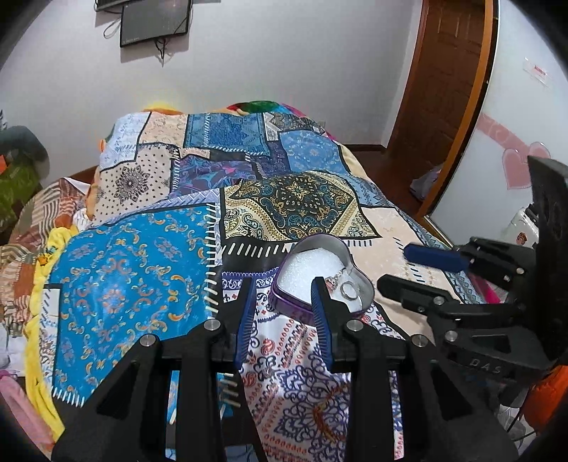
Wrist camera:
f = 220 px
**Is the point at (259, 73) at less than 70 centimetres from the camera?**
no

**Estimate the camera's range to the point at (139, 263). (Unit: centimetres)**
about 21.0 centimetres

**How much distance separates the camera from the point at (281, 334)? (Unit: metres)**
about 0.191 metres

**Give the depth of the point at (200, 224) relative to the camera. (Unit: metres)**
about 0.264 metres

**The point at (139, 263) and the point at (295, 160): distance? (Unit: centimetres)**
about 51.6 centimetres

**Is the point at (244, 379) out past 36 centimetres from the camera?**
no

